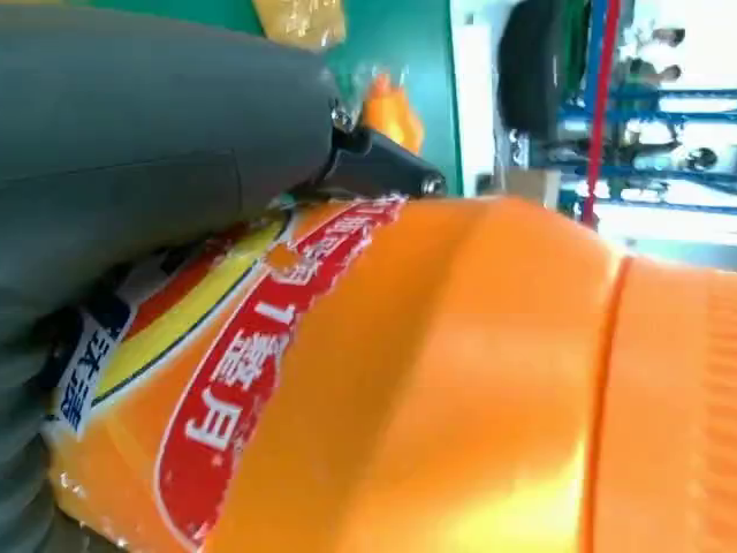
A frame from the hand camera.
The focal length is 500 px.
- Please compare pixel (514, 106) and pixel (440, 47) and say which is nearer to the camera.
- Between pixel (514, 106) and pixel (440, 47), the lens is nearest to pixel (440, 47).
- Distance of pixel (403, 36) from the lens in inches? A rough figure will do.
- Pixel (403, 36) lies at roughly 23 inches from the camera.
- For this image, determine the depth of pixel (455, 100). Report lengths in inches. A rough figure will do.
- The distance between the lens and pixel (455, 100) is 29 inches.
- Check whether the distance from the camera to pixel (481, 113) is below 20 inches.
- no
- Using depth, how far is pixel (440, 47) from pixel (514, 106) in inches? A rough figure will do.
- The real-world distance between pixel (440, 47) and pixel (514, 106) is approximately 12 inches.
